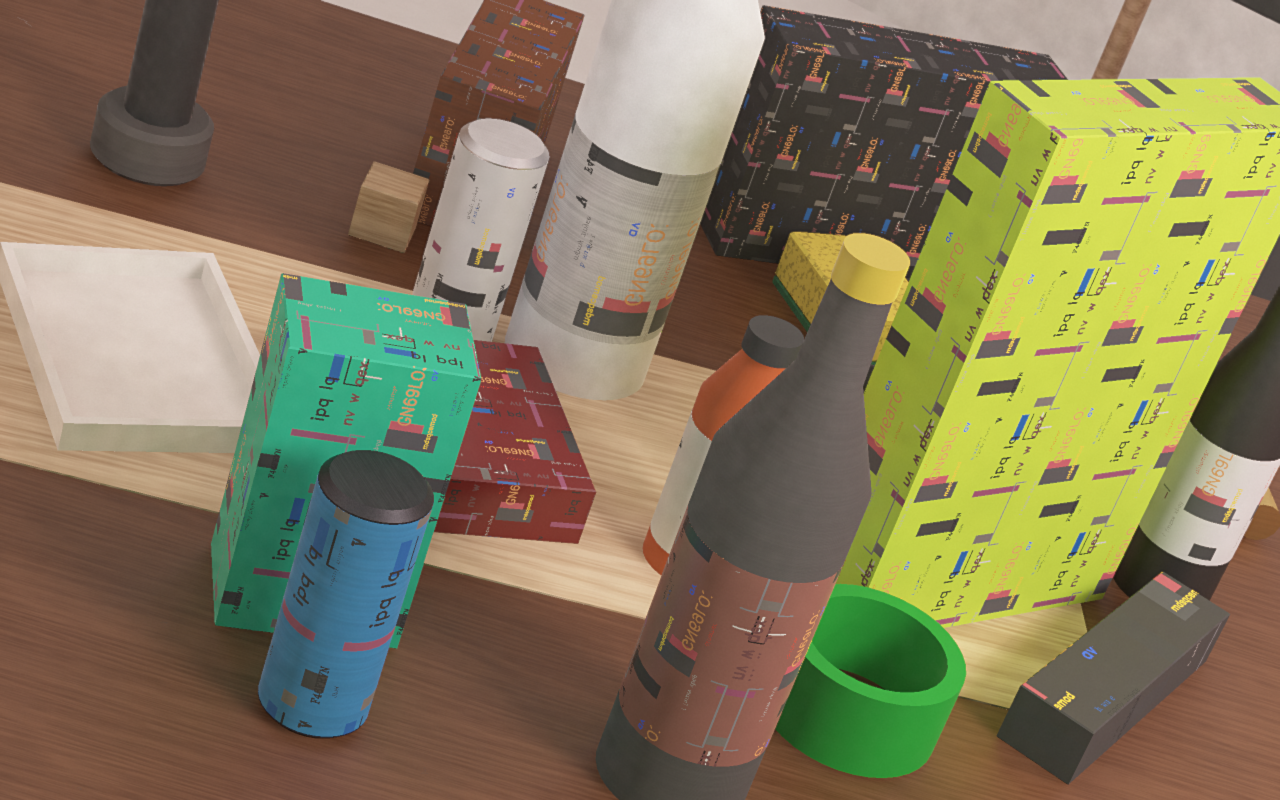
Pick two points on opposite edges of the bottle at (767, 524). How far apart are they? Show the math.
Actual size ≈ 7.4 cm
Edges: (691, 496), (846, 554)
Size in pixels = √((846 − 691)² + (554 − 496)²) = 165 px
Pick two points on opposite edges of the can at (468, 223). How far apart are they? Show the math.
Actual size ≈ 5.1 cm
Edges: (436, 213), (522, 240)
Size in pixels = √((522 − 436)² + (240 − 213)²) = 90 px
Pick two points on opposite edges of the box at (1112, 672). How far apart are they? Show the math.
Actual size ≈ 5.5 cm
Edges: (1080, 637), (1147, 712)
Size in pixels = √((1147 − 1080)² + (712 − 637)²) = 101 px
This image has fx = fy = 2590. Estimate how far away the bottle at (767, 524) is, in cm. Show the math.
Depth = focal length × actual size / size in pixels = 2590 × 7.4 / 165 = 116.2 cm
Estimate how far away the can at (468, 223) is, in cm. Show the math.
Depth = focal length × actual size / size in pixels = 2590 × 5.1 / 90 = 146.8 cm
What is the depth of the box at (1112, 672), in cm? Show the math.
Depth = focal length × actual size / size in pixels = 2590 × 5.5 / 101 = 141.0 cm
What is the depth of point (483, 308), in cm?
150.7
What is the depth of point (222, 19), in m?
1.810
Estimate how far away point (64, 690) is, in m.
1.182
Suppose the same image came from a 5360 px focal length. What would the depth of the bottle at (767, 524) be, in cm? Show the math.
Depth = focal length × actual size / size in pixels = 5360 × 7.4 / 165 = 240.4 cm
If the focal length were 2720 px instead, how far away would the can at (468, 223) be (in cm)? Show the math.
Depth = focal length × actual size / size in pixels = 2720 × 5.1 / 90 = 154.1 cm
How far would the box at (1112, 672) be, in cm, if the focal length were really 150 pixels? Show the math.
Depth = focal length × actual size / size in pixels = 150 × 5.5 / 101 = 8.2 cm
